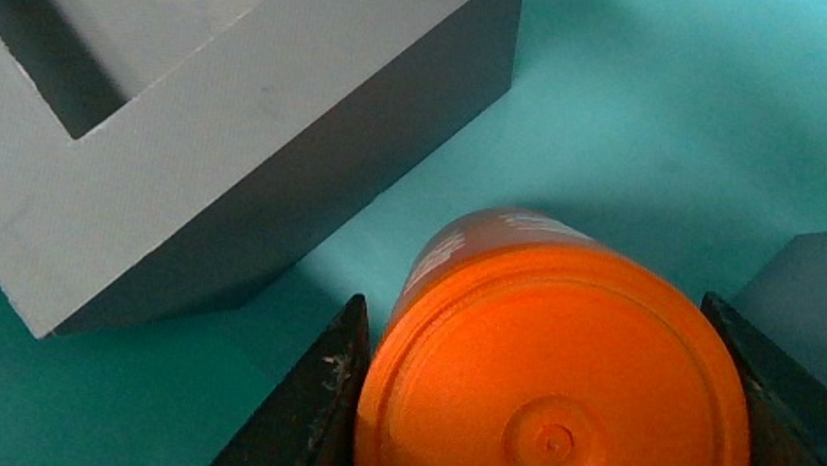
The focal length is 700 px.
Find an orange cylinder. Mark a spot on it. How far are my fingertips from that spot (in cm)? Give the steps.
Where the fingertips would meet: pixel (514, 316), depth ≈ 10.0 cm
Orange cylinder: pixel (554, 422), depth ≈ 7.8 cm
Ahead = object depth - fingertip depth = 7.8 - 10.0 = -2.2 cm
Right of the fingertips ≈ 0.3 cm
Down from the fingertips ≈ 0.7 cm
Straight-line distance = sqrt(ahead^2 + right^2 + down^2) = sqrt((-2.2)^2 + 0.3^2 + 0.7^2) = 2.3 cm
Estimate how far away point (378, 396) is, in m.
0.078
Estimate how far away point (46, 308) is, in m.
0.097
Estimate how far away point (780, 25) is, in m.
0.182
